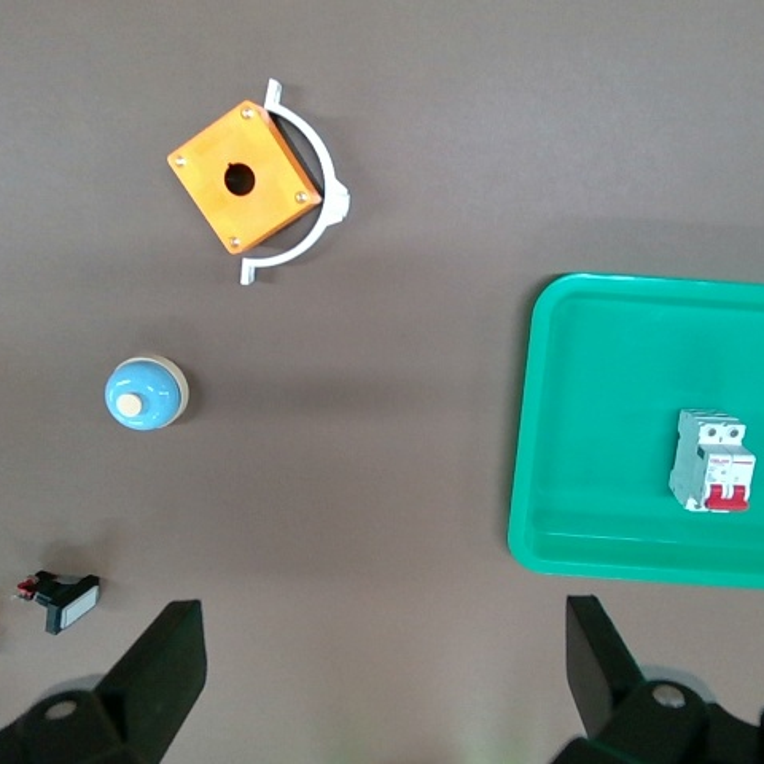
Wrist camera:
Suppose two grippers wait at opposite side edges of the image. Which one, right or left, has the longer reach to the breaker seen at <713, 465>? left
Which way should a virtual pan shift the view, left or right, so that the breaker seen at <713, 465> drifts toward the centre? right
